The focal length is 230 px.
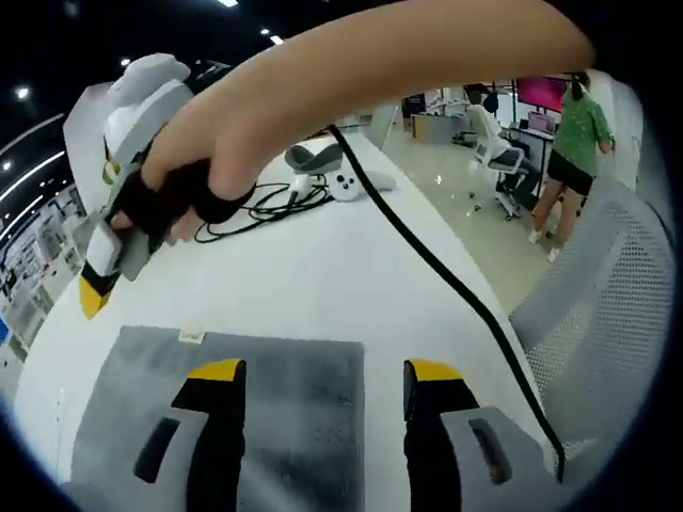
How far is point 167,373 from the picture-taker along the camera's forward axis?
163mm

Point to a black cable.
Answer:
[448,277]

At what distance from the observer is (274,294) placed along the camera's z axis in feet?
0.803

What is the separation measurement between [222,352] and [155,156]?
178 mm

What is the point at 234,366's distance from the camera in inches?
3.61

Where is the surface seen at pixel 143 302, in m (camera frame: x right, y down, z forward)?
(-0.303, 0.068, 0.260)

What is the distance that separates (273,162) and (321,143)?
38.9 cm

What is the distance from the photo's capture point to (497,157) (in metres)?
1.542

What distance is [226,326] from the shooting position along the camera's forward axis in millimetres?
213

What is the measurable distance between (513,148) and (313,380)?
2373 millimetres

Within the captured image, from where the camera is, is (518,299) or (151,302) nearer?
(151,302)

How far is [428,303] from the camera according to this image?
0.205m

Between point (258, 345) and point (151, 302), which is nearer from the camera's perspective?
point (258, 345)

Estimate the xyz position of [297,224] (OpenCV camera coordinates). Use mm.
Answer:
(-62, -60, 376)

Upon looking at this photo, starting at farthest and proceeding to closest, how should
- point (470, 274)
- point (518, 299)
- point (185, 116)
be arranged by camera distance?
1. point (518, 299)
2. point (470, 274)
3. point (185, 116)

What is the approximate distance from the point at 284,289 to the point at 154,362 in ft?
0.601

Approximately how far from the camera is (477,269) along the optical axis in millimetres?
229

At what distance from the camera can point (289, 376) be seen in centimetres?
16.3
